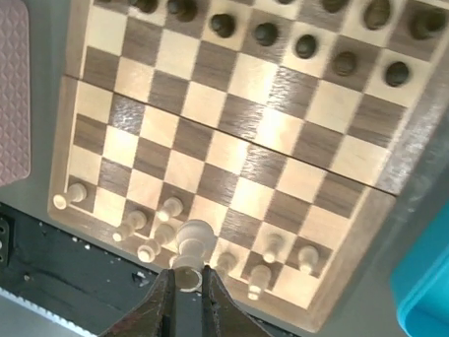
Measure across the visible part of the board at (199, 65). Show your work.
True span: about 27.9 cm
Opposite edges: (73, 9), (407, 159)
Span in the image = sqrt((407 - 73)^2 + (159 - 9)^2) = 366 px
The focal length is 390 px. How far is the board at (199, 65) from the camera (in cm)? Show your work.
Distance from the camera = focal length * true span / span in the image = 390 * 27.9 / 366 = 29.7 cm
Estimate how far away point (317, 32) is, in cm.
25.9
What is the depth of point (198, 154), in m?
0.32
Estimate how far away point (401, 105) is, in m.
0.26
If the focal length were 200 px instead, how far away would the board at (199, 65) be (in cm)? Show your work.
Distance from the camera = focal length * true span / span in the image = 200 * 27.9 / 366 = 15.2 cm
